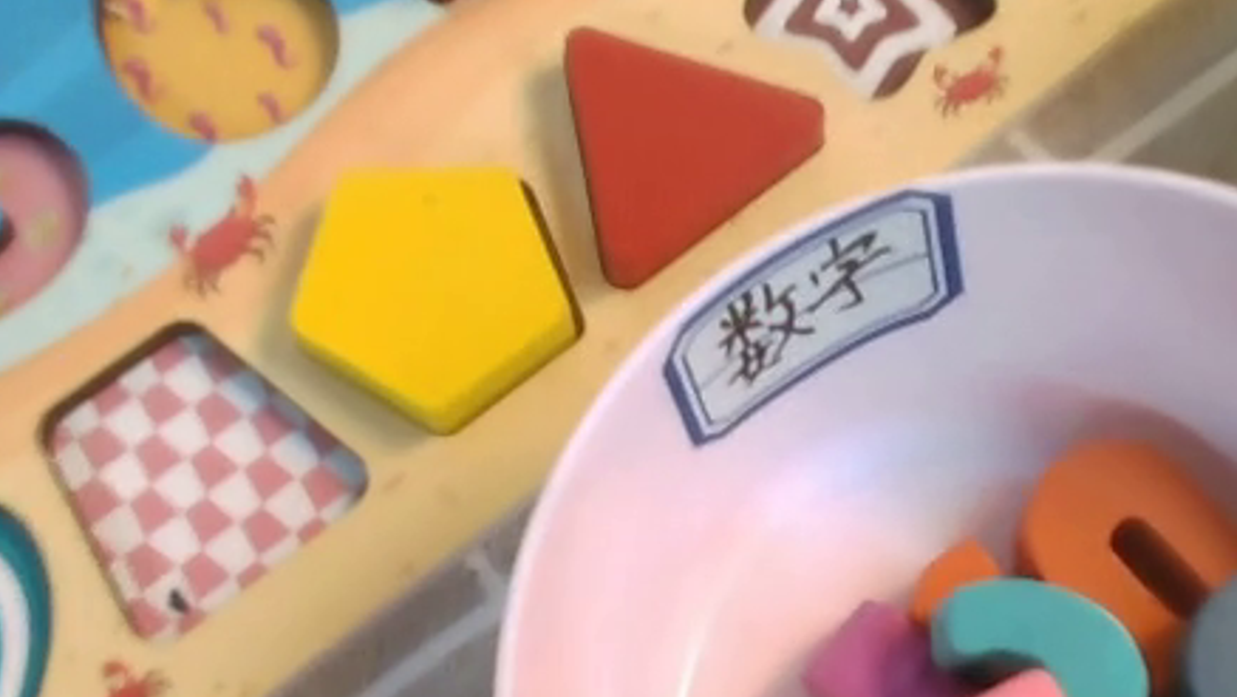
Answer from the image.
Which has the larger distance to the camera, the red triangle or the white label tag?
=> the red triangle
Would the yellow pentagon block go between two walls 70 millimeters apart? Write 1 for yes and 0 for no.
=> 1
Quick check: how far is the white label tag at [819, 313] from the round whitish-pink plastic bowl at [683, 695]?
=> roughly 52 millimeters
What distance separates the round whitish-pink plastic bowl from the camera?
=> roughly 220 millimeters
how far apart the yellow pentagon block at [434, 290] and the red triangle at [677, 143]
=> roughly 40 millimeters
